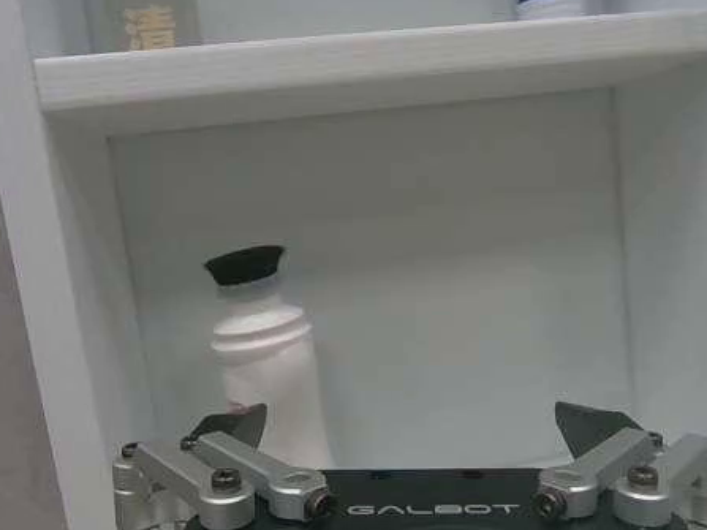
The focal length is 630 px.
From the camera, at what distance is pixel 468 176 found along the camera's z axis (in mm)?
335

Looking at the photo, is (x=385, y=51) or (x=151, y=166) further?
(x=151, y=166)

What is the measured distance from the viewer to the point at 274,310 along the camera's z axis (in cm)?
25.3

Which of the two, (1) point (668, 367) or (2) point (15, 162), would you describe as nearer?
(2) point (15, 162)

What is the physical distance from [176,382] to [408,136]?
175 millimetres

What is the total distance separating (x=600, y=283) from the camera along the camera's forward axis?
346 millimetres

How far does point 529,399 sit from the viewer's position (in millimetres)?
351

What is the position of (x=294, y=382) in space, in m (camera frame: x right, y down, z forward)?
(-0.023, 0.047, 0.253)

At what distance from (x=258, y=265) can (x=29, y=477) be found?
19.1 cm

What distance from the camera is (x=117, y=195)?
0.313 metres

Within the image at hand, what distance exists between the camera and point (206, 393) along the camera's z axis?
33.0cm

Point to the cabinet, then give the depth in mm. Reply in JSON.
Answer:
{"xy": [378, 53], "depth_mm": 229}

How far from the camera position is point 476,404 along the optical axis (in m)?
0.348

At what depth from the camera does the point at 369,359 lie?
340 mm

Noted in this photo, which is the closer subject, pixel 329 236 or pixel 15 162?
pixel 15 162

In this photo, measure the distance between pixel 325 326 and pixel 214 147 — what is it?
10.8 cm

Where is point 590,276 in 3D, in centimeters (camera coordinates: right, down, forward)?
(13.4, 0.6, 34.5)

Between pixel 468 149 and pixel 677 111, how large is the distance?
10.2cm
